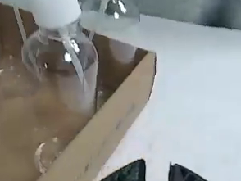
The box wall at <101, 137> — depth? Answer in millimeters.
Around 236 millimeters.
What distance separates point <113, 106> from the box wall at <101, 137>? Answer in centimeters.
The distance is about 2.1 centimeters.
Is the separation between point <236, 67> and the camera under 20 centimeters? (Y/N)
N
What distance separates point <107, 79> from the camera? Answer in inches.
12.5 inches, roughly.
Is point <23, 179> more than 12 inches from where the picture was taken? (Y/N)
N
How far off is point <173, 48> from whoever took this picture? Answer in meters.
Its depth is about 0.376 meters.
